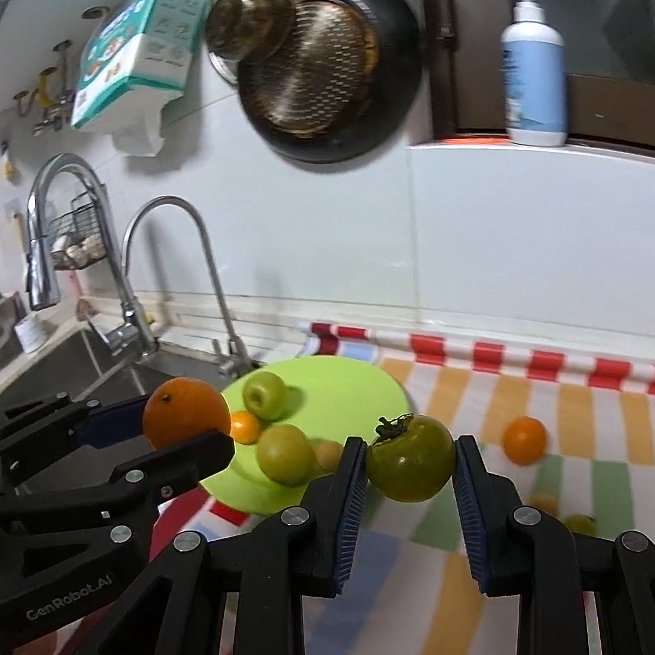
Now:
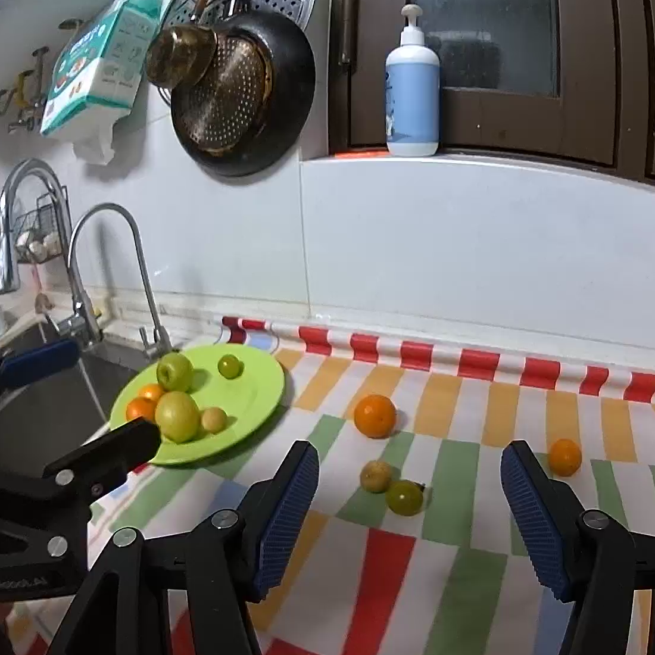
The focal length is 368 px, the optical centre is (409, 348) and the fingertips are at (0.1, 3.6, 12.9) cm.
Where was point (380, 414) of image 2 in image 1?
[535, 439]
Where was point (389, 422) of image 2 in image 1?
[541, 447]
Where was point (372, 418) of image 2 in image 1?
[526, 444]
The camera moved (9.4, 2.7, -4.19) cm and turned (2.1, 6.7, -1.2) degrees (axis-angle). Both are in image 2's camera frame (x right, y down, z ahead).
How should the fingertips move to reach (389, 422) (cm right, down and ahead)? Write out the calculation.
Match in image 1: (541, 447)
Lens distortion: too large to triangulate
Depth: about 33.6 cm
Right of the camera: about -1.9 cm
Down from the camera: about 6.9 cm
From the fingertips = (right, down, depth) - fingertips = (-1.9, 6.9, 33.6) - (0.1, 3.6, 12.9) = (-2.0, 3.3, 20.7) cm
Between the fingers? no
